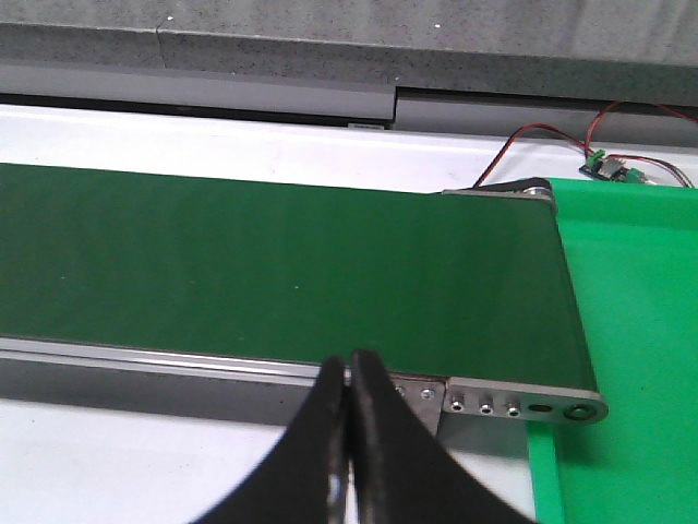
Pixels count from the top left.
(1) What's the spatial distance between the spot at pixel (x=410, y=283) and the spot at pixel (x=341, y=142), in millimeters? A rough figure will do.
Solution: 255 mm
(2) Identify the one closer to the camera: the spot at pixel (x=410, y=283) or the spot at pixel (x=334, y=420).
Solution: the spot at pixel (x=334, y=420)
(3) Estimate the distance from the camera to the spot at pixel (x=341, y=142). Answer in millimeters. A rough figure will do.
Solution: 541 mm
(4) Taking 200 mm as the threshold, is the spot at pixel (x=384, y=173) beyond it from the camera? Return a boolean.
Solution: true
